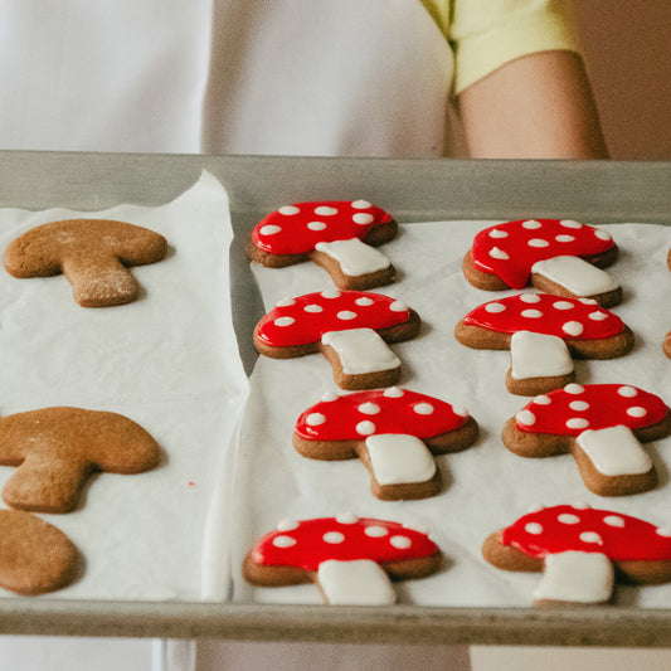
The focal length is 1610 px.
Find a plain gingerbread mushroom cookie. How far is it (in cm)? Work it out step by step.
Pixel: (87, 257)
Opposite edges: (5, 253), (160, 259)
Size in pixels = sqrt((160 - 5)^2 + (259 - 253)^2) = 155 px
Real size: about 8.2 cm
Distance = focal length * real size / size in pixels = 1610 * 8.2 / 155 = 85.2 cm
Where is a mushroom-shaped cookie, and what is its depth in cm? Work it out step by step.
Pixel: (341, 558)
Opposite edges: (246, 558), (439, 558)
Size in pixels = 439 - 246 = 193 px
Real size: about 8.1 cm
Distance = focal length * real size / size in pixels = 1610 * 8.1 / 193 = 67.6 cm
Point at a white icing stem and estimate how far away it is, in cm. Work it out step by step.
Pixel: (575, 276)
Opposite edges: (534, 263), (617, 287)
Size in pixels = sqrt((617 - 534)^2 + (287 - 263)^2) = 86 px
Real size: about 4.5 cm
Distance = focal length * real size / size in pixels = 1610 * 4.5 / 86 = 84.2 cm
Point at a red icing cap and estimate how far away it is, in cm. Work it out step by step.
Pixel: (340, 543)
Opposite edges: (254, 545), (431, 540)
Size in pixels = sqrt((431 - 254)^2 + (545 - 540)^2) = 177 px
Real size: about 7.4 cm
Distance = focal length * real size / size in pixels = 1610 * 7.4 / 177 = 67.3 cm
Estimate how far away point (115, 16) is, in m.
0.995
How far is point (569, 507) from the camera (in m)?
0.695
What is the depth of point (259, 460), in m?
0.734
